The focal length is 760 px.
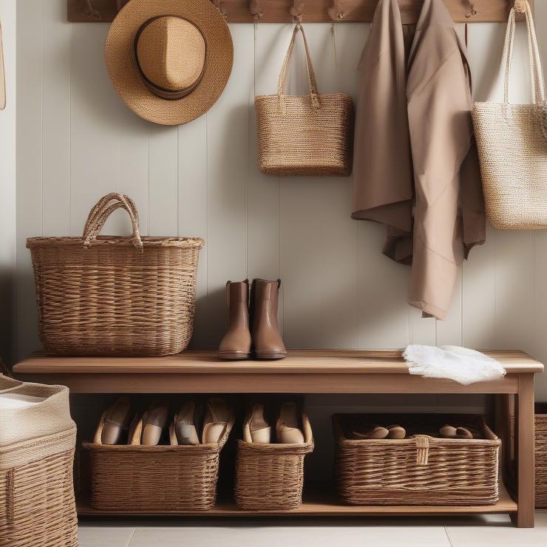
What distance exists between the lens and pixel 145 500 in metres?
2.20

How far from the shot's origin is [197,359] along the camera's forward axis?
2275 mm

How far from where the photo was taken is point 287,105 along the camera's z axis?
2.41 metres

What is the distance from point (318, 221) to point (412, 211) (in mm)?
327

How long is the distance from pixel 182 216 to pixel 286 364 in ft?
2.16

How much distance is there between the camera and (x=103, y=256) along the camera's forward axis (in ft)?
7.20

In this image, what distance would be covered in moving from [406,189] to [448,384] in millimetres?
614

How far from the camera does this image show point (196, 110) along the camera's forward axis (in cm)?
248

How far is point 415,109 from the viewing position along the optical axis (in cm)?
235

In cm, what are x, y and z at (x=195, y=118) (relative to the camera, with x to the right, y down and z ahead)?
(-26, -51, 250)

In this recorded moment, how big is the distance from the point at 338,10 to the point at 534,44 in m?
0.64

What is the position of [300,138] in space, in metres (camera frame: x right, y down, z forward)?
(0.09, -0.43, 2.41)

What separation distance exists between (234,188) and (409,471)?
1.06m

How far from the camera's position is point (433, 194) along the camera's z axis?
232cm

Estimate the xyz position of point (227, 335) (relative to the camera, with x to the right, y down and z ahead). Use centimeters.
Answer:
(-14, 19, 230)

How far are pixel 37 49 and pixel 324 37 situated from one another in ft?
3.17

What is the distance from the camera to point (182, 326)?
2304 mm

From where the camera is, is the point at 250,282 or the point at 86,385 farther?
the point at 250,282

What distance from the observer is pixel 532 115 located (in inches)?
90.7
